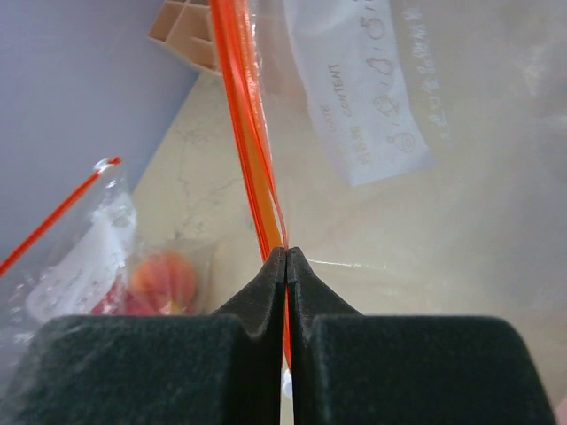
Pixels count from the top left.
range to the surface at (371, 356) = 3 centimeters.
Euclidean the surface at (431, 291)–the surface at (371, 356) = 26 centimeters.
the surface at (200, 158) camera range = 51 centimeters.
